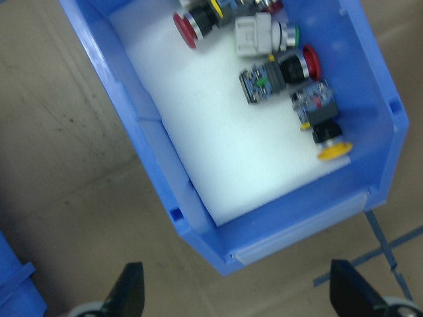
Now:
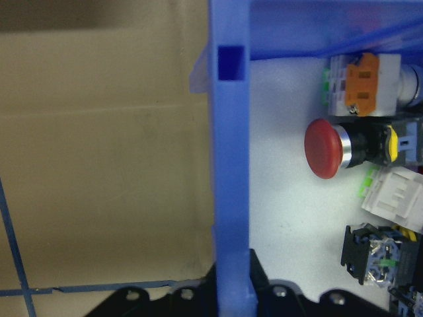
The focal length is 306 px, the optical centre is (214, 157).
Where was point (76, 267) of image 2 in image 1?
out of view
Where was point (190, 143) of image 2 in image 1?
out of view
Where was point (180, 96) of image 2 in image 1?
out of view
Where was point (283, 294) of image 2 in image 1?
on the gripper
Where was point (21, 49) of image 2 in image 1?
out of view
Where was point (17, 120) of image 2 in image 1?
out of view
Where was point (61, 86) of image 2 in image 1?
out of view
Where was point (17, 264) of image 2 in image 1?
out of view
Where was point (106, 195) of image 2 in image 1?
out of view
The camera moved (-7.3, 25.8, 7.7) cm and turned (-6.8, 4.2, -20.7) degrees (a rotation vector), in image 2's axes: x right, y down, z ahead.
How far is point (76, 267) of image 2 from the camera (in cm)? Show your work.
In image 1: out of view, so can't triangulate
Estimated depth ≈ 39.5 cm
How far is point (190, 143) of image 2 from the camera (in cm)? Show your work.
In image 1: out of view, so can't triangulate
Estimated depth ≈ 35.9 cm
